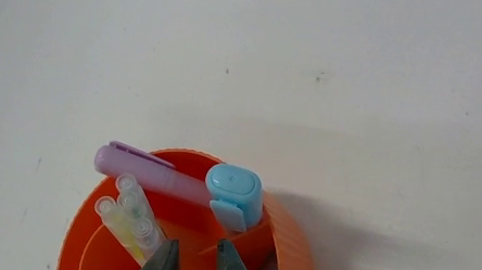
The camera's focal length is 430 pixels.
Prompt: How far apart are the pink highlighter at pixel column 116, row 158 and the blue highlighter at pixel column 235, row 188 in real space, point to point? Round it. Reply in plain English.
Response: The pink highlighter at pixel column 116, row 158 and the blue highlighter at pixel column 235, row 188 are 0.09 m apart.

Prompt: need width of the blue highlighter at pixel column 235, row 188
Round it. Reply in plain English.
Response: Side to side, the width of the blue highlighter at pixel column 235, row 188 is about 0.02 m.

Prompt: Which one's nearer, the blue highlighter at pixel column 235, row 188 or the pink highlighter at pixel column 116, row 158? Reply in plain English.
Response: Of the blue highlighter at pixel column 235, row 188 and the pink highlighter at pixel column 116, row 158, the lower depth value goes to the blue highlighter.

